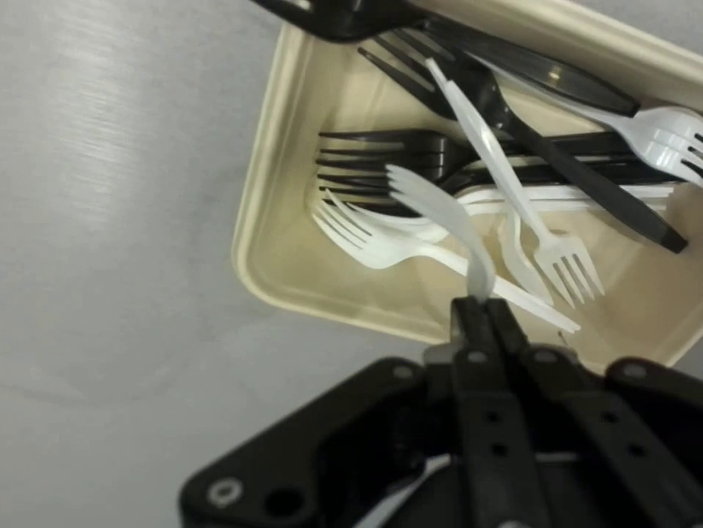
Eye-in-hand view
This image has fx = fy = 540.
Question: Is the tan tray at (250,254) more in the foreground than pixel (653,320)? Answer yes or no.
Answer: yes

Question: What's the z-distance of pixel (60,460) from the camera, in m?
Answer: 0.402 m

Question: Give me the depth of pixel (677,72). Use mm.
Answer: 175 mm

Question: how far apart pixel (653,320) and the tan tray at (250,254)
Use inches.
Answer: 7.8 in

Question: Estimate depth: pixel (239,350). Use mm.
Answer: 328 mm

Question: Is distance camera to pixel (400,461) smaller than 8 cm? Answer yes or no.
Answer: no

